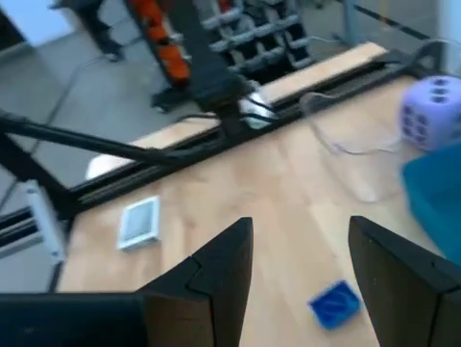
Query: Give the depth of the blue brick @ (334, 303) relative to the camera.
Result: 33.1 cm
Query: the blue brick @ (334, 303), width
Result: 4.6 cm
